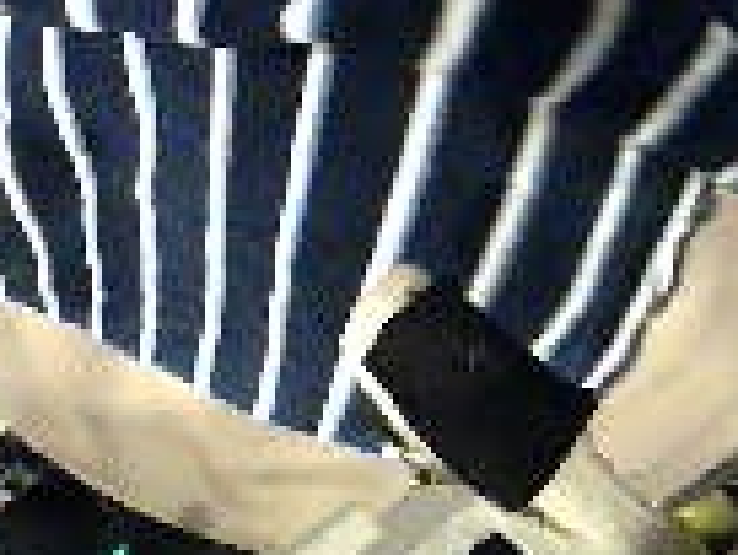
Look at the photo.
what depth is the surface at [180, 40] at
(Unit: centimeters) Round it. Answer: Depth: 7 cm.
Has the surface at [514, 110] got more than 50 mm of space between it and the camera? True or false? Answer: True.
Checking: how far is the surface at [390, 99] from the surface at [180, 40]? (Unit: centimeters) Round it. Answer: They're about 5 cm apart.
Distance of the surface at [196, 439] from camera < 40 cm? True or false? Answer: True.
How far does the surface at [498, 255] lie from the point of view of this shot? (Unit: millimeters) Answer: Estimated at 109 mm.
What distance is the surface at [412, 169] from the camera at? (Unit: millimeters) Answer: Around 98 mm.
